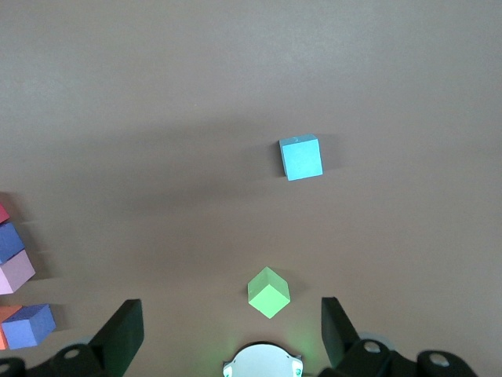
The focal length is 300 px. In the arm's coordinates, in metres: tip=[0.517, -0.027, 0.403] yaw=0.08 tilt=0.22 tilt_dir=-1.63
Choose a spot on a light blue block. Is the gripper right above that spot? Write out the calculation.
Light blue block: at (300, 151)
Spot straight below the gripper: (251, 147)
Error right in the picture ≈ 0.081 m
Error up in the picture ≈ 0.007 m
Picture right, in the arm's axes = (cos(yaw), sin(yaw)) = (cos(0.08), sin(0.08)) = (0.997, 0.080)
Picture up, in the arm's axes = (-sin(yaw), cos(yaw)) = (-0.080, 0.997)
Move = error right × picture right + error up × picture up = 0.081 × (0.997, 0.080) + 0.007 × (-0.080, 0.997) = (0.080, 0.013) m
New position = tip + move = (0.517, -0.027) + (0.080, 0.013) = (0.597, -0.014) m
Length of the move = √(0.080² + 0.013²) = 0.081 m
Lined up (within 0.02 m)? 0.081 ≥ 0.02, so no
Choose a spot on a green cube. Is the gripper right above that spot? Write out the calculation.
Green cube: at (267, 290)
Spot straight below the gripper: (251, 147)
Error right in the picture ≈ 0.031 m
Error up in the picture ≈ -0.265 m
Picture right, in the arm's axes = (cos(yaw), sin(yaw)) = (cos(0.08), sin(0.08)) = (0.997, 0.080)
Picture up, in the arm's axes = (-sin(yaw), cos(yaw)) = (-0.080, 0.997)
Move = error right × picture right + error up × picture up = 0.031 × (0.997, 0.080) + (-0.265) × (-0.080, 0.997) = (0.052, -0.262) m
New position = tip + move = (0.517, -0.027) + (0.052, -0.262) = (0.569, -0.289) m
Length of the move = √(0.052² + (-0.262)²) = 0.267 m
Lined up (within 0.02 m)? 0.267 ≥ 0.02, so no
